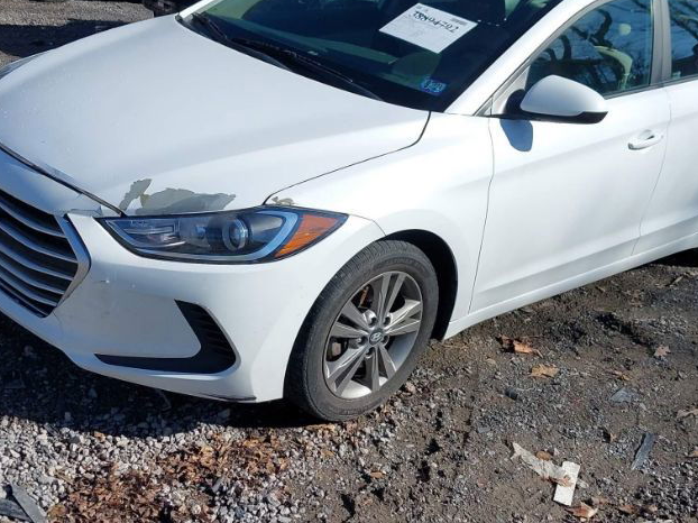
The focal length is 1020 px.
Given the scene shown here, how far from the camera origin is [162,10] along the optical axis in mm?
8905

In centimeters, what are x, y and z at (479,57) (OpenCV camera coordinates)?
(55, -85, 422)

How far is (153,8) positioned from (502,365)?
5.70 meters

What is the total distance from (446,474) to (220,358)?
0.99 m

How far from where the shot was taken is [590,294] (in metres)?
5.54

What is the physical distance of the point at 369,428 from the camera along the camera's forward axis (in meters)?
4.02

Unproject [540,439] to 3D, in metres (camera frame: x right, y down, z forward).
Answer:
(0.77, 0.72, 4.17)

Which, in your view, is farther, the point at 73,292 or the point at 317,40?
the point at 317,40

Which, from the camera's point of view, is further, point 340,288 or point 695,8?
point 695,8

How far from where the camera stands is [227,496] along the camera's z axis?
11.4ft

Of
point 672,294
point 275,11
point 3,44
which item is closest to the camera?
point 275,11

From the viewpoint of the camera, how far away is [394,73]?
13.9 ft

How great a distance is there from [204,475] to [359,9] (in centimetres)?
226

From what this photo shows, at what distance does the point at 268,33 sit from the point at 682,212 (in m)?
2.36

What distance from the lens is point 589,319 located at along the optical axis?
527cm

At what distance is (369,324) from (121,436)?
986mm

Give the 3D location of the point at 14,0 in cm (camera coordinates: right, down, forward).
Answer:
(-359, -280, 1077)

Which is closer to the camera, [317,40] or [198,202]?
[198,202]

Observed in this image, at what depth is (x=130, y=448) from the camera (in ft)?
12.0

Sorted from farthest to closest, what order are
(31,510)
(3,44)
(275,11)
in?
(3,44)
(275,11)
(31,510)

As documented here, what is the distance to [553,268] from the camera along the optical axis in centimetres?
456

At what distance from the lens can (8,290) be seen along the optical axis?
367 cm

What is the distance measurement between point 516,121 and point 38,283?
1.97 metres
